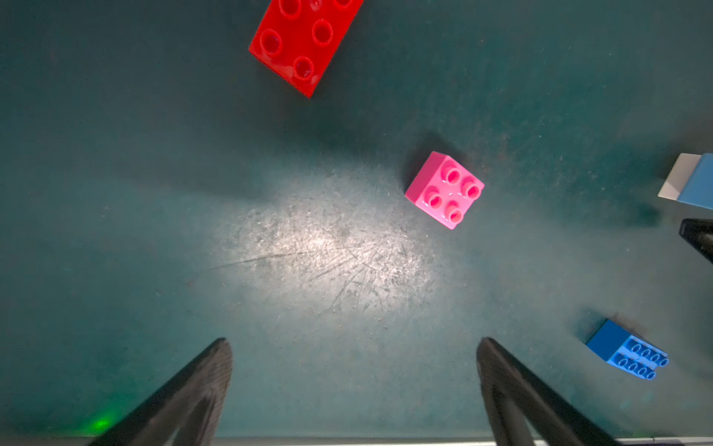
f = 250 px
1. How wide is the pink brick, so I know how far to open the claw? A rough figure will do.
36 millimetres
